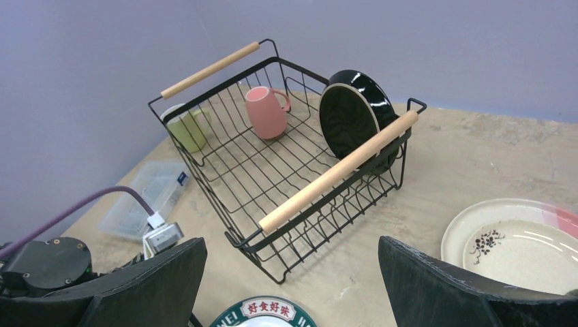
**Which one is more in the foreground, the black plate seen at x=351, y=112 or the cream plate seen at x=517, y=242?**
The cream plate sits closer.

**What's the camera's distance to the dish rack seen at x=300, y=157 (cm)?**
67.0 centimetres from the camera.

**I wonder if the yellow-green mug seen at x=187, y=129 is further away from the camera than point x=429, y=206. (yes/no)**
yes

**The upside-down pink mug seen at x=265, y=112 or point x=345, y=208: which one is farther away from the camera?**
My answer is the upside-down pink mug seen at x=265, y=112.

